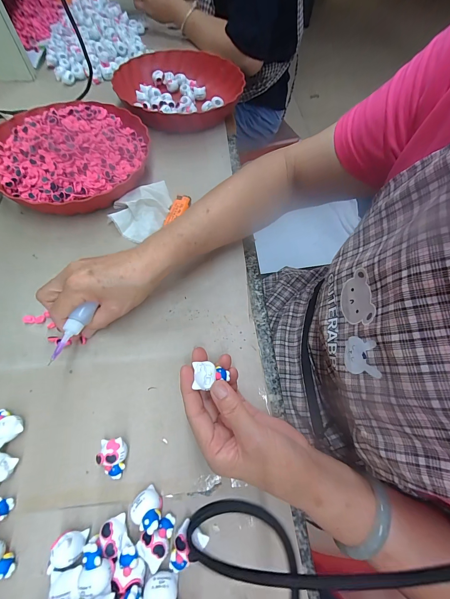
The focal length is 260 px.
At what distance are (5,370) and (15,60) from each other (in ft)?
2.16

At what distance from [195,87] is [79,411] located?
0.63 metres

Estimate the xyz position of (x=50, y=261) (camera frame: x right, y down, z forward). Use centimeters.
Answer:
(-23.9, -5.3, 36.1)

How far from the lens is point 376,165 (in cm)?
24.9

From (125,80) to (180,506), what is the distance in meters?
0.70

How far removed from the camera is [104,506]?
9.45 inches

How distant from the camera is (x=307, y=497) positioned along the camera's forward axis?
210mm

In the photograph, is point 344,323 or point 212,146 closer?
point 344,323

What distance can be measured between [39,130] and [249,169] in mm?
315

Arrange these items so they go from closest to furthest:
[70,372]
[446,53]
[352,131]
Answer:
[446,53] < [352,131] < [70,372]

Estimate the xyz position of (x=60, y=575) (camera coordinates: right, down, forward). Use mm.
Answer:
(-128, 216, 206)

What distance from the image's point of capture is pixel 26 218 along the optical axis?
396 millimetres

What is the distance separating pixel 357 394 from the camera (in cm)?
22.4

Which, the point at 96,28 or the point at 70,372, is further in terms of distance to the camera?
the point at 96,28

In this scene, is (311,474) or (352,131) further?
(352,131)

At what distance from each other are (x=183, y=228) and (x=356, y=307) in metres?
0.20

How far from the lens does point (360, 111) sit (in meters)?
0.25

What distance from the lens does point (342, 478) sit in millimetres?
227

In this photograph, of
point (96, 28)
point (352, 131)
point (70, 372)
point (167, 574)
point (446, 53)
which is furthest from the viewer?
point (96, 28)

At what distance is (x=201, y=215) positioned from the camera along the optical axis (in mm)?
304

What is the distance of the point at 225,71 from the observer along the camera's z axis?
1.843ft

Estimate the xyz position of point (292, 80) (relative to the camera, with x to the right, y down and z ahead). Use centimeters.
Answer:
(22.9, -74.7, 89.2)

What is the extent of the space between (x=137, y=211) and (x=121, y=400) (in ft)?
0.86
